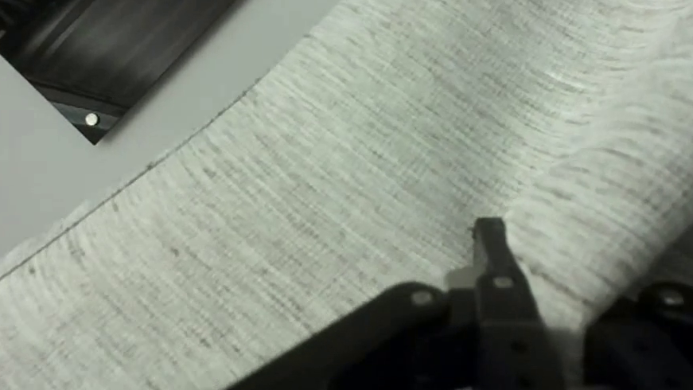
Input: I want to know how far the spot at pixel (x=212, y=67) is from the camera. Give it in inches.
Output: 46.4 inches
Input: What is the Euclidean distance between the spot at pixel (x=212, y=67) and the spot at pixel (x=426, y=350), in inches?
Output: 44.6 inches
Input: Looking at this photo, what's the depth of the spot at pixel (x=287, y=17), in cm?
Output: 116.3 centimeters
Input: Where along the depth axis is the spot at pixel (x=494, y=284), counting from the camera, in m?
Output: 0.124 meters
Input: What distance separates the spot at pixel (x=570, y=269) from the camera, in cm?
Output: 12.2 centimeters
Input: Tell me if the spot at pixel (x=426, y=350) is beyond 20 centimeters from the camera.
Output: no
